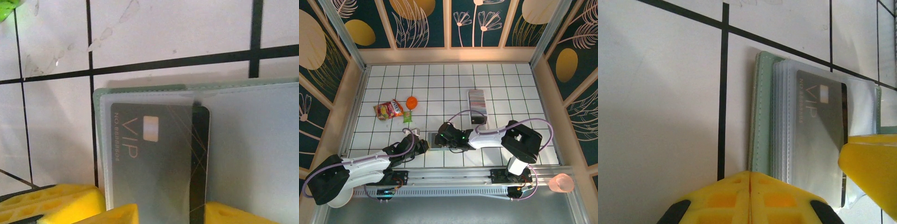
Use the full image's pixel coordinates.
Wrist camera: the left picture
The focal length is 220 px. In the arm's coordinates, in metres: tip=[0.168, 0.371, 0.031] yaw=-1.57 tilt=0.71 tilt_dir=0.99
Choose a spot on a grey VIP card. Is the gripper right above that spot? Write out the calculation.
Grey VIP card: at (153, 176)
Going straight down, the gripper lands at: (176, 210)
Gap right in the picture ≈ -0.012 m
Gap up in the picture ≈ 0.014 m
Picture right, in the arm's axes = (cos(yaw), sin(yaw)) = (cos(-1.57), sin(-1.57)) = (0.001, -1.000)
Picture up, in the arm's axes = (-sin(yaw), cos(yaw)) = (1.000, 0.001)
Move = gap right · picture right + gap up · picture up = -0.012 · (0.001, -1.000) + 0.014 · (1.000, 0.001) = (0.014, 0.012) m
Target = tip + move = (0.168, 0.371) + (0.014, 0.012) = (0.182, 0.383) m
Length of the move = √(0.014² + 0.012²) = 0.018 m
Lined up (within 0.02 m)? 0.018 < 0.02, so yes
